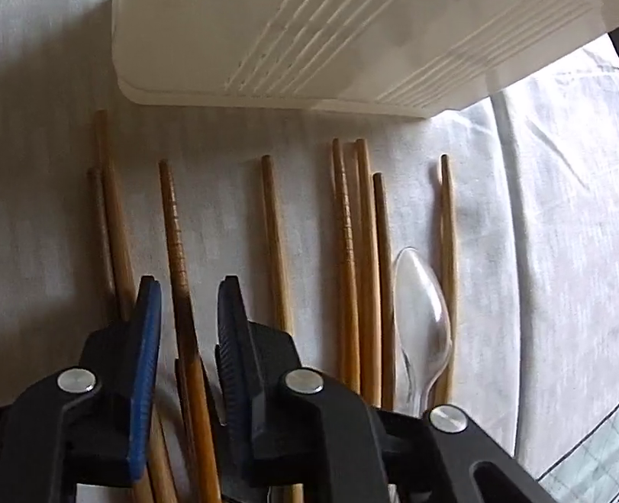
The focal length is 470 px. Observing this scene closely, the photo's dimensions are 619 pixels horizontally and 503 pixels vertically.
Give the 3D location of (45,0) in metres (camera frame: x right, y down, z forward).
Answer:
(-0.085, -0.084, 0.122)

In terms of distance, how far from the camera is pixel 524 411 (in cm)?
20.4

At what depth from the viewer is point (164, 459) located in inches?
5.03

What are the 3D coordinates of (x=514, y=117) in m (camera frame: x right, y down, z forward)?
(0.108, -0.062, 0.217)

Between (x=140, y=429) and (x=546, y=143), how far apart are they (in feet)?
0.783

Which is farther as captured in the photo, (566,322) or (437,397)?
(566,322)

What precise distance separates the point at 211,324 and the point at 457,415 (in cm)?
8.3

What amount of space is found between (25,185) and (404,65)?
11.5 centimetres

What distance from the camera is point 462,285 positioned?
0.618 ft

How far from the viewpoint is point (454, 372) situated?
183mm

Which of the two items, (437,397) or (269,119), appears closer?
(269,119)

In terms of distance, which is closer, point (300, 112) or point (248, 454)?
point (248, 454)

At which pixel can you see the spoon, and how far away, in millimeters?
[418, 324], 175 millimeters

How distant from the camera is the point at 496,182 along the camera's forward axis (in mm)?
205

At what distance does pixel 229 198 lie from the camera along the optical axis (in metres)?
0.146

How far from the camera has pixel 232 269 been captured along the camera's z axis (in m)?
0.144

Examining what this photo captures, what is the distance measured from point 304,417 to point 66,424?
41 millimetres

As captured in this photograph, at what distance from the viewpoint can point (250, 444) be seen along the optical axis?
0.078 meters
